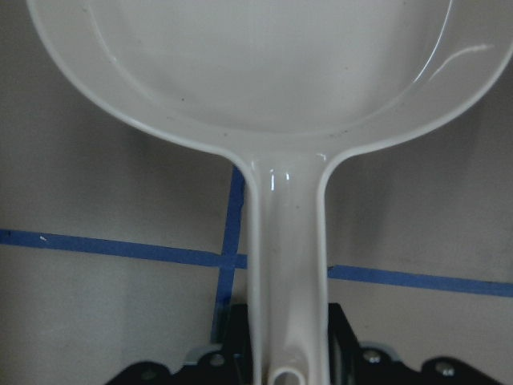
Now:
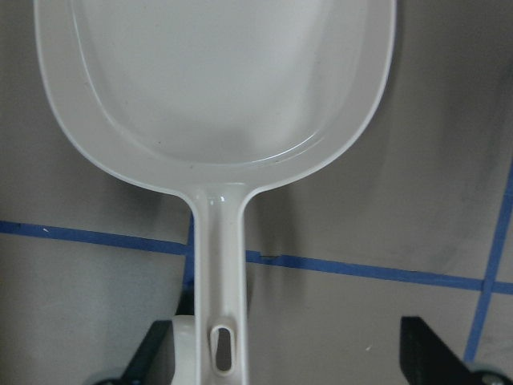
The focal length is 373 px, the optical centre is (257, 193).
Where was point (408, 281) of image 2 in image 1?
[483, 294]
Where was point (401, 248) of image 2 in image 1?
[478, 255]
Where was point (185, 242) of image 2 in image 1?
[219, 251]
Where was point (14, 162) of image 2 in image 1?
[0, 153]
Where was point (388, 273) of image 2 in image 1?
[460, 284]
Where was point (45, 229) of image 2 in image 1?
[42, 238]
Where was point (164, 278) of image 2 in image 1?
[193, 295]
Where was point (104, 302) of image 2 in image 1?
[118, 326]
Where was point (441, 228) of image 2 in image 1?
out of view
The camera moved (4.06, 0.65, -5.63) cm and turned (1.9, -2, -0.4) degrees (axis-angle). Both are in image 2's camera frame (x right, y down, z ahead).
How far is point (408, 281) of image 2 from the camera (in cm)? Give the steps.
Match in image 1: (483, 294)
Lens distortion: small
Without the rotation = (483, 294) rotated by (-1.9, 2, 0.4) degrees = (503, 312)
Disparity in x = 503 - 408 = 95 px
Pixels from centre = 503 - 257 = 246 px
Depth = (focal length * move right - pixels from centre * move ahead) / disparity = (373 * 4.06 - 246 * (-5.63)) / 95 = (1514.38 - (-1384.98)) / 95 = 2899.36 / 95 = 30.5 cm
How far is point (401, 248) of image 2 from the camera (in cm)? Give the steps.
Match in image 1: (478, 255)
Lens distortion: small
Without the rotation = (478, 255) rotated by (-1.9, 2, 0.4) degrees = (497, 271)
Disparity in x = 497 - 401 = 96 px
Pixels from centre = 497 - 257 = 240 px
Depth = (focal length * move right - pixels from centre * move ahead) / disparity = (373 * 4.06 - 240 * (-5.63)) / 96 = (1514.38 - (-1351.2)) / 96 = 2865.58 / 96 = 29.8 cm
